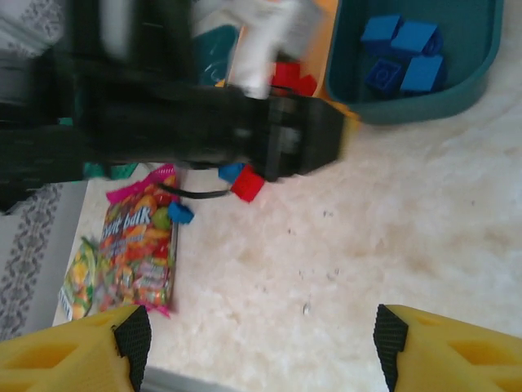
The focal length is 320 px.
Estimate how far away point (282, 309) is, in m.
0.390
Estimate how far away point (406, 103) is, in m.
0.304
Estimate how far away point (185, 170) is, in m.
0.585
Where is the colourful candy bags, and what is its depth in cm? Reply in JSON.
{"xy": [134, 246], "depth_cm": 51.9}
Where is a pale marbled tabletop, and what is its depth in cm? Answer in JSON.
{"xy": [391, 246], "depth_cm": 33.6}
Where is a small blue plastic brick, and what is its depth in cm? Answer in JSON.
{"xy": [181, 213], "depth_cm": 51.6}
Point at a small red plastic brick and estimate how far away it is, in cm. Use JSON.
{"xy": [247, 186], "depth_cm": 45.1}
